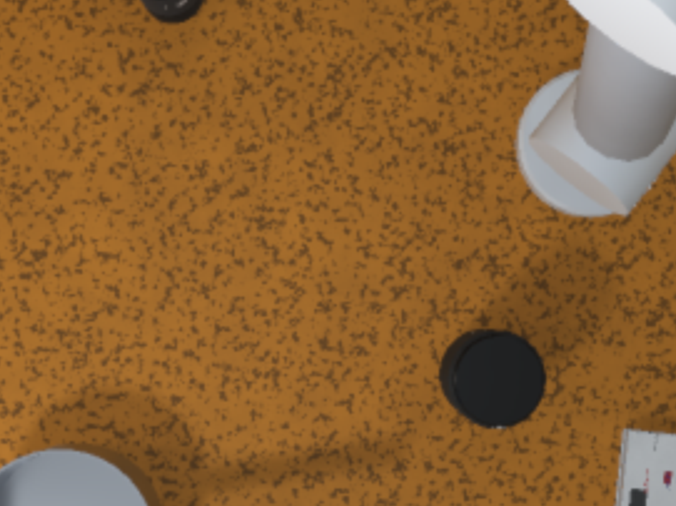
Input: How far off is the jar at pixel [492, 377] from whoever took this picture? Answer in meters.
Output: roughly 1.31 meters
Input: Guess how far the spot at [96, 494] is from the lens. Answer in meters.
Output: roughly 1.45 meters
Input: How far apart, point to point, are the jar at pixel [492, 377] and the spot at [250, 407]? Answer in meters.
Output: roughly 0.26 meters
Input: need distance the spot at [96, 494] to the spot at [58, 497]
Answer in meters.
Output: roughly 0.03 meters
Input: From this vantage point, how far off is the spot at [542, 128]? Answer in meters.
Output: roughly 1.28 meters
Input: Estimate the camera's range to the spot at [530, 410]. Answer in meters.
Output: roughly 1.31 meters
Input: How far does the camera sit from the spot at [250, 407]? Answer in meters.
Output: roughly 1.45 meters
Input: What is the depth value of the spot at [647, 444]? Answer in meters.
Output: roughly 1.42 meters
